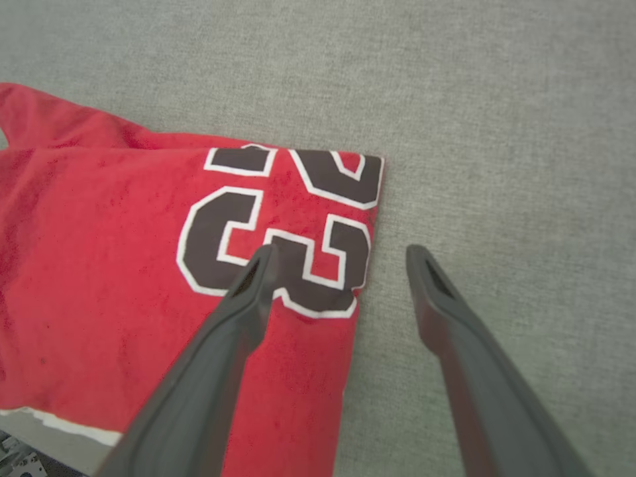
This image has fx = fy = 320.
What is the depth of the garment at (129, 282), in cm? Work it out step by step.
Actual span ≈ 14.3 cm
Edges: (100, 428), (159, 133)
Span in pixels = √((159 − 100)² + (428 − 133)²) = 301 px
Depth = focal length × actual span / span in pixels = 320 × 14.3 / 301 = 15.2 cm
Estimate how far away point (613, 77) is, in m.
0.160
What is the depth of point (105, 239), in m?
0.137
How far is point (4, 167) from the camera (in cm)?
14.7
